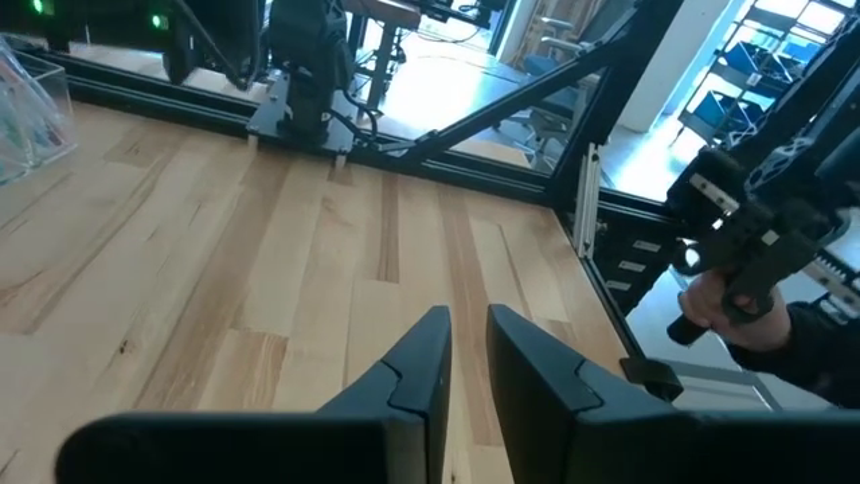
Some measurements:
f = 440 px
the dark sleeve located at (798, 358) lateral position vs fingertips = 33 cm to the right
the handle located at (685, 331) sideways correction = 23 cm to the right
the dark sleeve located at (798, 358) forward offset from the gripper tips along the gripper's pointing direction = 24 cm
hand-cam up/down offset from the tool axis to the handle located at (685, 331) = 16 cm down
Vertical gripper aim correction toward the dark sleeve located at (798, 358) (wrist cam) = Down
